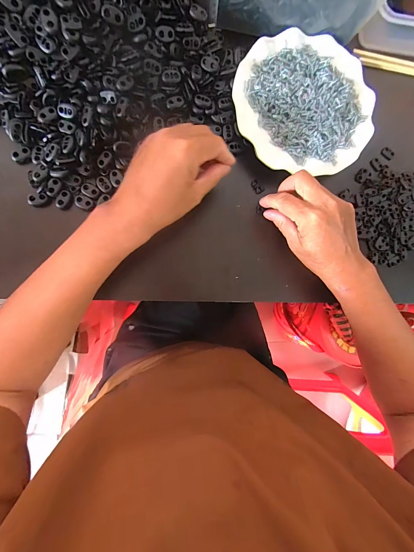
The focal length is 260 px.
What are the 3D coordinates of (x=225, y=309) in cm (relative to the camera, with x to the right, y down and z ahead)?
(3.4, 6.1, 47.7)

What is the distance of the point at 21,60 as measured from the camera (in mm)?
263

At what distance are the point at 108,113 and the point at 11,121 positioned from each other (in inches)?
4.12

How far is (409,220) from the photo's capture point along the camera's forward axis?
367 mm

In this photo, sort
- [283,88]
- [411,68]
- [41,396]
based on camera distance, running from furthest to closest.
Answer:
[41,396]
[411,68]
[283,88]

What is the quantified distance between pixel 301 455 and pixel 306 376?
3.422ft

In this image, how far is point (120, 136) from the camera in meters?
0.300

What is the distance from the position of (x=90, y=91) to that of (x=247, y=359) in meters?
0.389

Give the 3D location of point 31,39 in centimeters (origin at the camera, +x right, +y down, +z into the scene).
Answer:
(-17.0, -22.9, 25.6)

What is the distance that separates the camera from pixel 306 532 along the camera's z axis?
0.180m

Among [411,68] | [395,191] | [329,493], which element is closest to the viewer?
[329,493]

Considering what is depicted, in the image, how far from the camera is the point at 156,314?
44.0 cm

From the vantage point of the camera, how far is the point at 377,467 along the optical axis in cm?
23.9

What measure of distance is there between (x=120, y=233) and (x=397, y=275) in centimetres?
38.4

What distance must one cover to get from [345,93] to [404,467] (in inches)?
16.38

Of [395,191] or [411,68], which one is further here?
[411,68]

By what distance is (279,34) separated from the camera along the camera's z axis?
13.30 inches

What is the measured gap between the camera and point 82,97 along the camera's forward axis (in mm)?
287

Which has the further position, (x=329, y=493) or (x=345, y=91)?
(x=345, y=91)

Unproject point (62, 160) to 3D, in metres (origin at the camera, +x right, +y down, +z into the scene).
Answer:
(-0.157, -0.126, 0.288)

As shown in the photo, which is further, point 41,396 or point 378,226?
point 41,396

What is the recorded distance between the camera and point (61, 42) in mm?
260

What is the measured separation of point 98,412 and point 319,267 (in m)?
0.276
